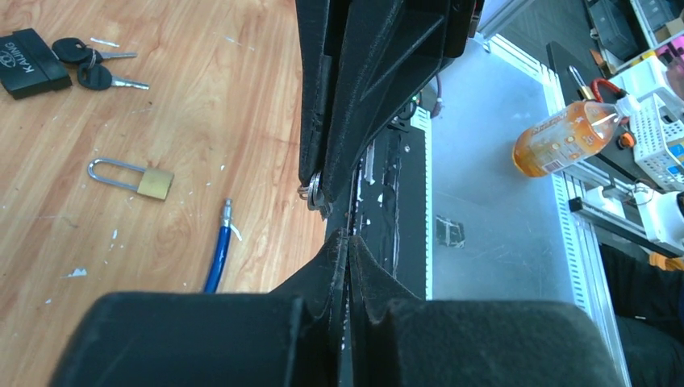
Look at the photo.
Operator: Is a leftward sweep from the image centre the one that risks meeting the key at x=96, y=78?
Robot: yes
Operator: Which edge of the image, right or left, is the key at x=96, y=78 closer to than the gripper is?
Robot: left
